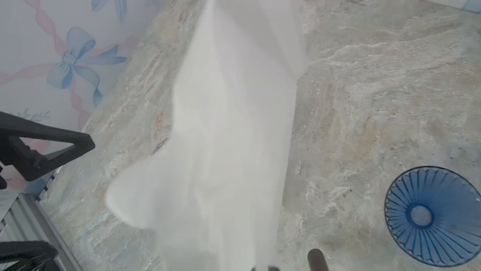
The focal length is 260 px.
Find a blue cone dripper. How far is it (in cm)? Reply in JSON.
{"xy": [435, 216], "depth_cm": 30.7}
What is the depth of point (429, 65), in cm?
39.8
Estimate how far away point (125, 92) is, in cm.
62.7
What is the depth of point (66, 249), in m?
0.55
